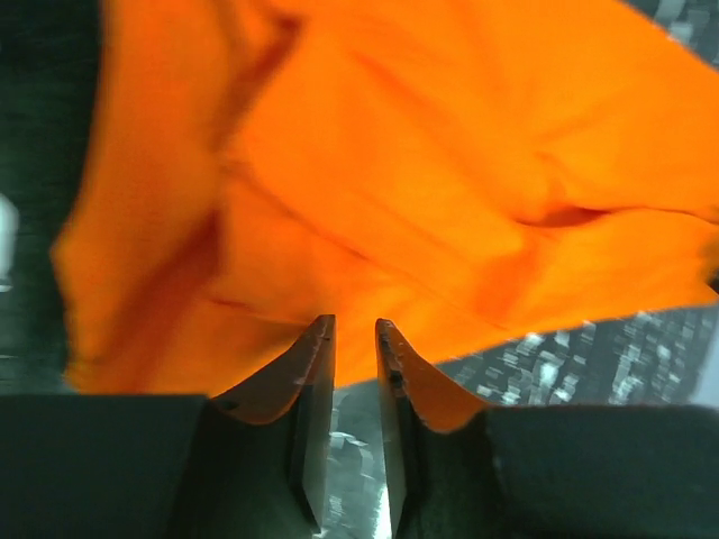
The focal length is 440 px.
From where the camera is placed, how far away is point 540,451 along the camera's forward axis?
0.103 ft

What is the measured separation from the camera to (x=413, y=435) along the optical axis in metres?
0.062

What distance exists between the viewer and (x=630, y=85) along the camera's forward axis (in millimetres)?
290

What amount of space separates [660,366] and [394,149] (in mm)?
478

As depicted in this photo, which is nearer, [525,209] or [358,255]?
[358,255]

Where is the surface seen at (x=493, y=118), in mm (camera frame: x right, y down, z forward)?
(66, -77, 217)

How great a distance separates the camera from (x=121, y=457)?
31 millimetres

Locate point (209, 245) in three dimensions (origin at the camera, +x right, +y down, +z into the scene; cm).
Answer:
(-5.4, -1.0, 15.6)

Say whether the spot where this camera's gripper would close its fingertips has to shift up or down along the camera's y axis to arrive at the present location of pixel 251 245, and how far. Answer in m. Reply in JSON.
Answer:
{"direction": "up", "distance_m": 0.030}

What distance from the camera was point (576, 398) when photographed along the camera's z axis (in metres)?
0.386

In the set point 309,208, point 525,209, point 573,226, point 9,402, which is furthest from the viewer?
point 573,226

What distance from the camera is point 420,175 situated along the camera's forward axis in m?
0.194

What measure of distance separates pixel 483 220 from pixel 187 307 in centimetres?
14.6

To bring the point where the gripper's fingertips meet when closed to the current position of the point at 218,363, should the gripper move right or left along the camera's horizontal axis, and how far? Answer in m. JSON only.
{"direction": "left", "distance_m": 0.051}

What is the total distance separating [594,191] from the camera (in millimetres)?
293

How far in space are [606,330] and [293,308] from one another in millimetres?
322

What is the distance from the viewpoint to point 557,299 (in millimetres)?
300

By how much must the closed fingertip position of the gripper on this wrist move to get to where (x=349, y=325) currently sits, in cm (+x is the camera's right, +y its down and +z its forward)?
(-0.3, 0.4, 4.6)

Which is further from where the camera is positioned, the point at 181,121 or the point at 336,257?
the point at 336,257

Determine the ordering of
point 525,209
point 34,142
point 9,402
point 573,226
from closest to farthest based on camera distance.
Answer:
point 9,402 < point 34,142 < point 525,209 < point 573,226

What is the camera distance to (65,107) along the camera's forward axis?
0.127 m

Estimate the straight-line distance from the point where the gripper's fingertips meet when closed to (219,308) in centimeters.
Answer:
5.2

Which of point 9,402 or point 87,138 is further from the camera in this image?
point 87,138

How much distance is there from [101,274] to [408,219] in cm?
12.1

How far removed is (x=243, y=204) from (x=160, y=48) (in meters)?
0.054

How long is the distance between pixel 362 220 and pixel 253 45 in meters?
0.076

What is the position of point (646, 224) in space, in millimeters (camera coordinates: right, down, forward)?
(233, -41, 354)
